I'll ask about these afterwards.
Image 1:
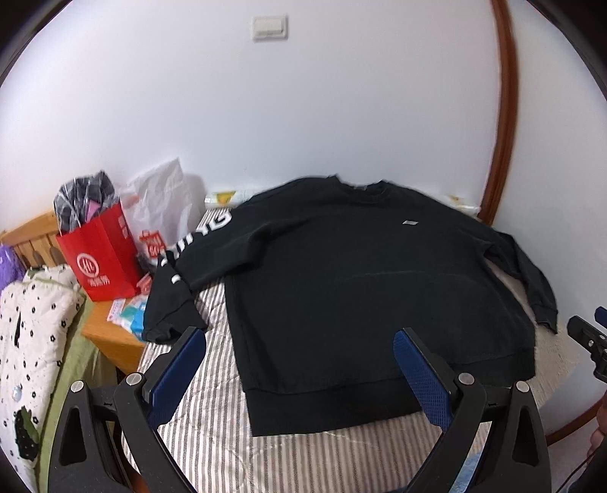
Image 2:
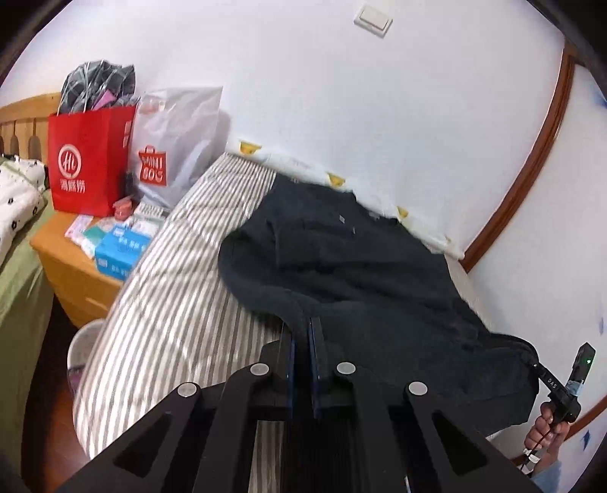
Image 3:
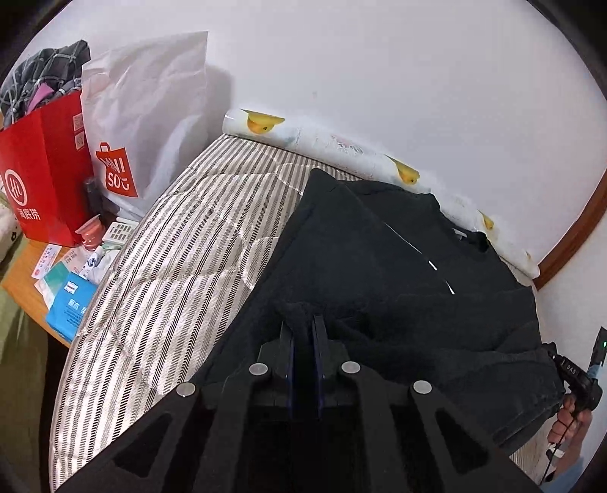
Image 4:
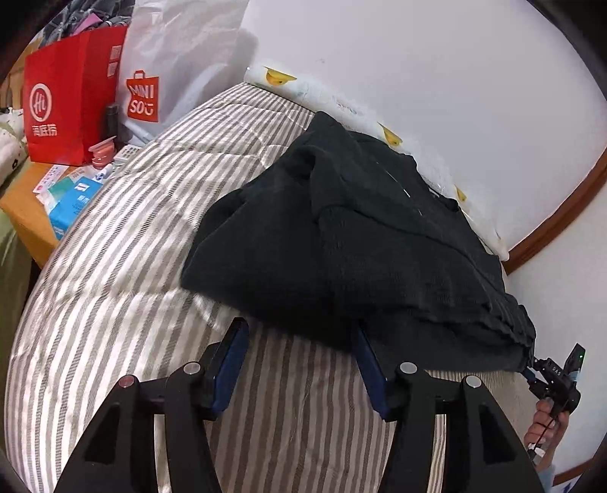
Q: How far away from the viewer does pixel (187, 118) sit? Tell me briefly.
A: The camera is 0.196 m from pixel (187, 118).
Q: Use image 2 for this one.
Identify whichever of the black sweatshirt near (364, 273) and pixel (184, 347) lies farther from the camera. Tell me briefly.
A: The black sweatshirt near (364, 273) lies farther out.
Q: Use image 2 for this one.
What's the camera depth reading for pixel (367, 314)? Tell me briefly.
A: About 0.297 m from the camera.
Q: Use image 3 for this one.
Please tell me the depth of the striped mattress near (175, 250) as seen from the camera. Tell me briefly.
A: I'd say 0.165 m.
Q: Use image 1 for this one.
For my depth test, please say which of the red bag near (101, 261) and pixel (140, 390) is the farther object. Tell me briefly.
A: the red bag near (101, 261)
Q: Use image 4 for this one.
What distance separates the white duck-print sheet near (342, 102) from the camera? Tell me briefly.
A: Estimated at 0.352 m.
